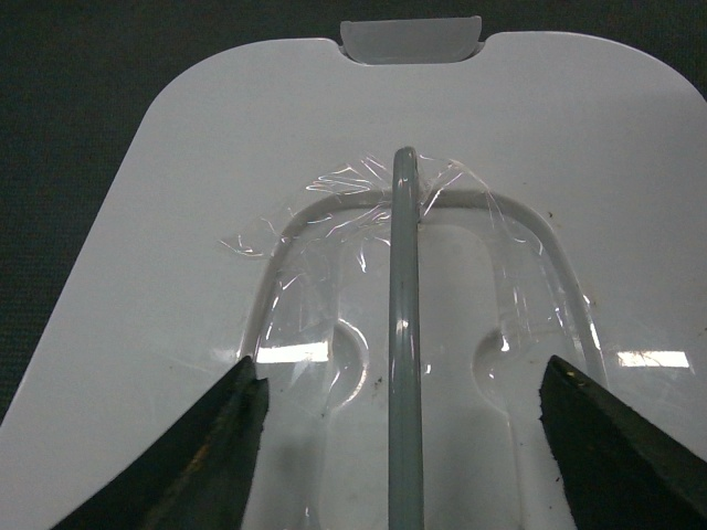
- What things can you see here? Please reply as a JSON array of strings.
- ["white lid-like panel with rounded corners", "grey rod", "clear plastic film", "grey tab", "two dark gripper fingers", "dark surface"]
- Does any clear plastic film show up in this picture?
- Yes, there is crinkled clear plastic film in view.
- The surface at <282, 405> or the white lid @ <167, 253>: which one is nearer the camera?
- the surface at <282, 405>
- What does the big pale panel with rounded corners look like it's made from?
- It seems to be made of smooth white plastic.
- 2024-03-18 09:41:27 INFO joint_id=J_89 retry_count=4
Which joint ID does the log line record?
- The log line records joint ID J_89.
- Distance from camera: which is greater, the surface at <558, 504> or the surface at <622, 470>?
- the surface at <558, 504>
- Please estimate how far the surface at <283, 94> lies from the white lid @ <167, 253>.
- 3.5 in
